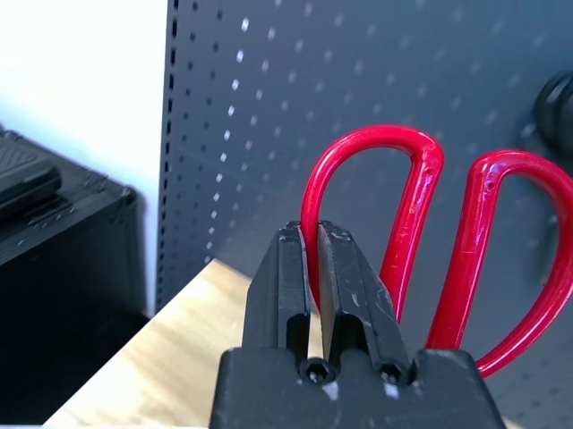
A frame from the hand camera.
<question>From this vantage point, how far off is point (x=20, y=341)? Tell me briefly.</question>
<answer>Estimated at 53.2cm.</answer>
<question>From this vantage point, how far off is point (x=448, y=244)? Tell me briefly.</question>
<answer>Estimated at 28.3cm.</answer>
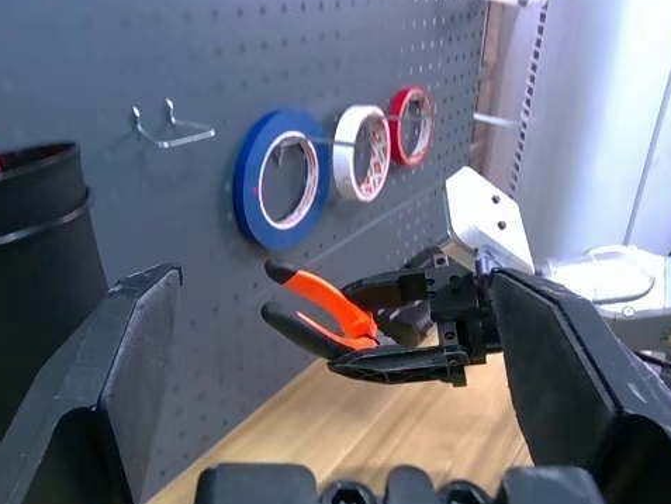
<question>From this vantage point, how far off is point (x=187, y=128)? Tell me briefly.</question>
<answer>Estimated at 37.3cm.</answer>
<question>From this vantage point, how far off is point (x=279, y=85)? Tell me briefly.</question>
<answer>Estimated at 43.9cm.</answer>
